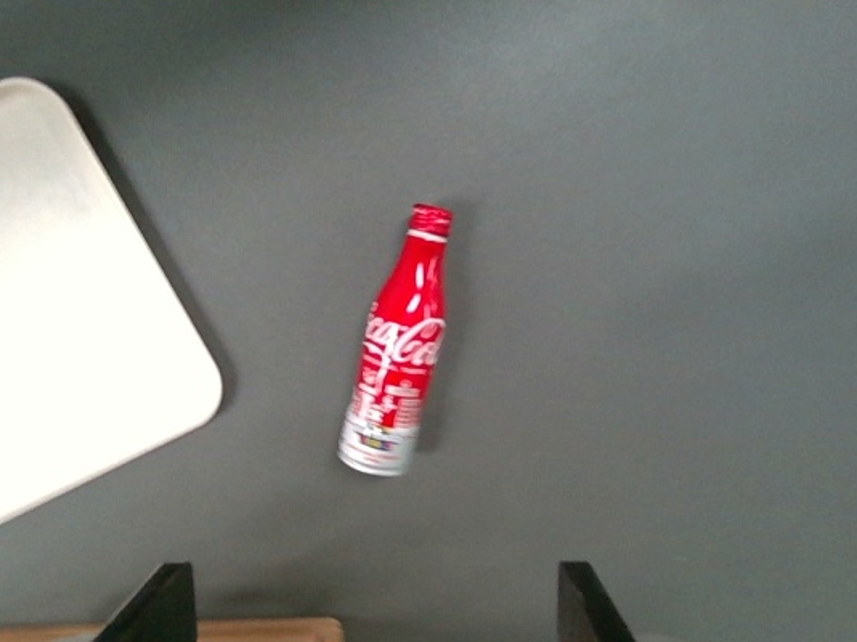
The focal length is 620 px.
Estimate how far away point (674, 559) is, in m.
0.498
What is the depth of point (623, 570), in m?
0.500
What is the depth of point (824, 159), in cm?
43.1
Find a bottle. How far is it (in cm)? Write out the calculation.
Pixel: (397, 345)
Endpoints: (370, 473), (434, 206)
Apparent size = √((434 − 370)² + (473 − 206)²) = 275 px
Real size ≈ 18.6 cm
Distance from the camera = focal length × real size ÷ apparent size = 620 × 18.6 ÷ 275 = 41.9 cm
